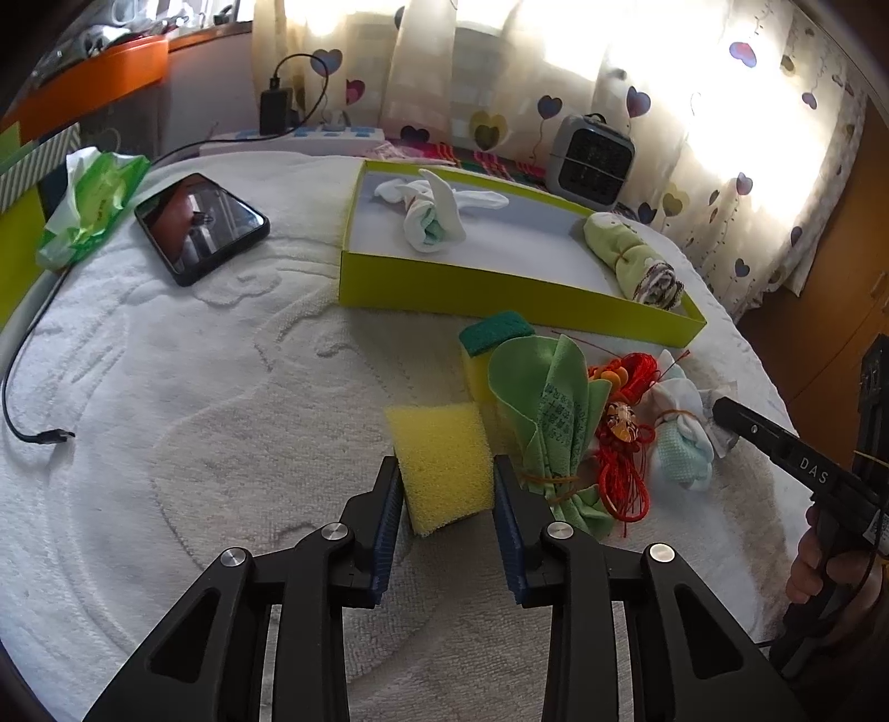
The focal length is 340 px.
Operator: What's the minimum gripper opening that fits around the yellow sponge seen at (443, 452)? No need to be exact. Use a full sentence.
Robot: For the yellow sponge seen at (443, 452), the width is 3 cm.
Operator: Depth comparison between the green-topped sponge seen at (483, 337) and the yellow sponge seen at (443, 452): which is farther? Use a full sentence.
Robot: Of the green-topped sponge seen at (483, 337) and the yellow sponge seen at (443, 452), the one sitting further away is the green-topped sponge.
